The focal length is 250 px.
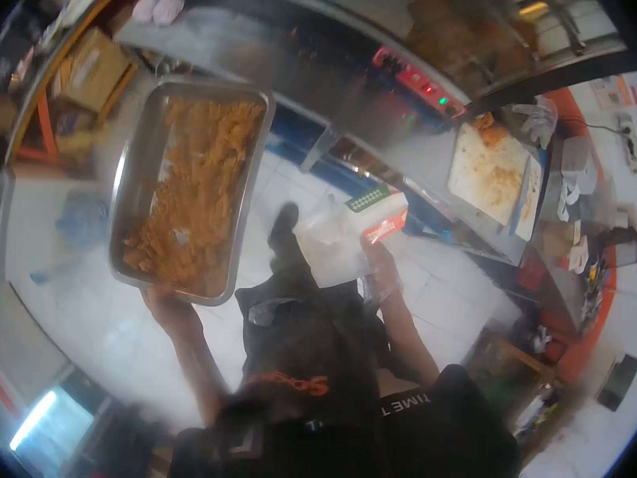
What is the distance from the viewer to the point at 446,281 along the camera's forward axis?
1.585 metres

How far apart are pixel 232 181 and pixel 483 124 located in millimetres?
626

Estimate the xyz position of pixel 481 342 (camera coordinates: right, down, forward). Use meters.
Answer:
(1.486, 0.953, 1.729)

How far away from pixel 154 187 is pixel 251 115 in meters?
0.180

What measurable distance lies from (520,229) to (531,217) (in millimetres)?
106

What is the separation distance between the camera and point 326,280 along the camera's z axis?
456mm

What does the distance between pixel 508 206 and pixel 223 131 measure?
771mm

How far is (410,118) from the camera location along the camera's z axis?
0.546m

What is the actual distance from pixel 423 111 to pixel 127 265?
2.242 ft

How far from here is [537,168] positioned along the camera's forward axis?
1.961ft

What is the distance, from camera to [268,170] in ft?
4.176

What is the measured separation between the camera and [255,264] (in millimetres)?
1404

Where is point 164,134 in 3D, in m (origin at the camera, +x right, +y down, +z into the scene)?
(-0.234, -0.158, 0.295)

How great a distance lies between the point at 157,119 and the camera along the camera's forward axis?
10.76 inches

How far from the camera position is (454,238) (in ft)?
2.864

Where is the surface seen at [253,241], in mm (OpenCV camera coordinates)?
(-377, 16, 1398)

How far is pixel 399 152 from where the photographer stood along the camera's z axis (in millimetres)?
628

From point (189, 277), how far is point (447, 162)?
2.097ft
